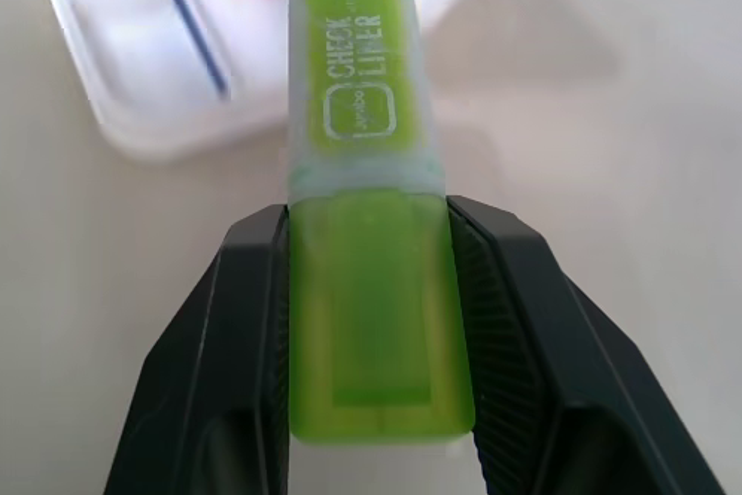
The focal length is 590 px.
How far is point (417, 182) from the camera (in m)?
0.089
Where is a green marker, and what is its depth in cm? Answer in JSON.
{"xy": [377, 342], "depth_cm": 7.8}
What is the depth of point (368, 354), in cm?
7.8
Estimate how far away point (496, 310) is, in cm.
6.9
